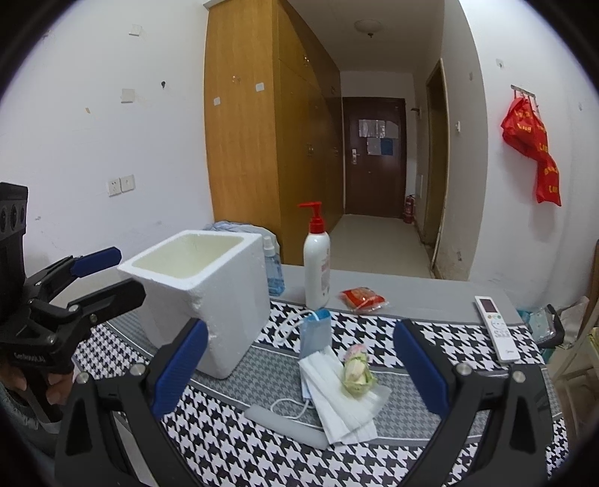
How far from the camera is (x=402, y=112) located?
9.345 feet

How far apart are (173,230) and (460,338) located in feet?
5.085

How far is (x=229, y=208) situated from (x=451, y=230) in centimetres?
173.8

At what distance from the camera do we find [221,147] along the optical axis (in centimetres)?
145.2

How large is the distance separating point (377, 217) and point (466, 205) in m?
2.492

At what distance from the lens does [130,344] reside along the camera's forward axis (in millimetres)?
326

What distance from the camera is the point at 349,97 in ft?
9.982

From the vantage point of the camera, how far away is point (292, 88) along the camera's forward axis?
1406 mm

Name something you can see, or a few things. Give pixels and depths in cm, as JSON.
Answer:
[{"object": "soft green-and-pink flower toy", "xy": [358, 369], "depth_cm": 25.1}, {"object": "grey foam strip", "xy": [284, 425], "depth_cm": 21.3}, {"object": "white pump bottle", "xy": [316, 262], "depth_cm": 38.8}, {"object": "white foam box", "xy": [198, 285], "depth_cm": 22.5}, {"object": "blue spray bottle", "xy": [273, 269], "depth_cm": 46.4}, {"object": "red packet", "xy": [361, 297], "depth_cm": 41.6}]

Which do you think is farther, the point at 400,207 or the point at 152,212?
the point at 400,207

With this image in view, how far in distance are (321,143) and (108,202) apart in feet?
6.869

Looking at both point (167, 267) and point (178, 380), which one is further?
point (167, 267)

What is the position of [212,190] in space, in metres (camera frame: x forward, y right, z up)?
(1.627, -0.675, 0.493)

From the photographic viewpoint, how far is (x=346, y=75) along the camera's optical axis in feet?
9.449

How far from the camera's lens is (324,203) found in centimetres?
259.5

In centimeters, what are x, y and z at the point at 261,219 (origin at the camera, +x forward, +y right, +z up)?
(158.4, -26.9, 25.1)

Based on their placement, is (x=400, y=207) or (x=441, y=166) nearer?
(x=441, y=166)

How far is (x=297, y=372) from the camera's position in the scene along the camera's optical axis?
0.297m
